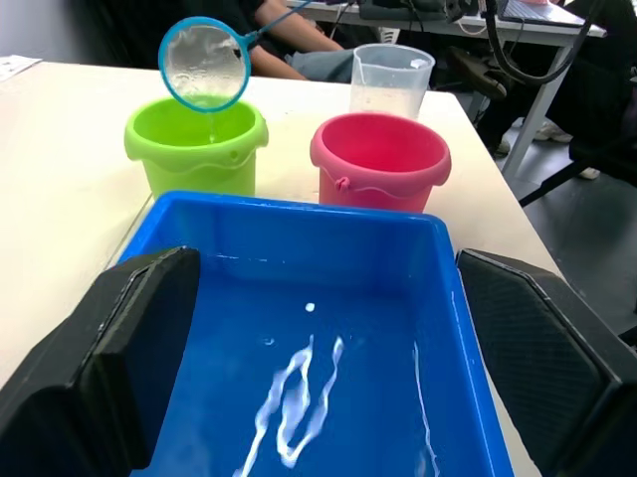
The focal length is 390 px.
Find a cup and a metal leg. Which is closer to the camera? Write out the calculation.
Cup: pixel (385, 83), depth: about 41.6 cm
Metal leg: pixel (533, 119), depth: about 120.9 cm
Comparison: 41.6 < 120.9
Answer: cup
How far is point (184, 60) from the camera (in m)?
0.289
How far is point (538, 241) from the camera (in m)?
0.368
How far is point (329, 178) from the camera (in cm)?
28.6
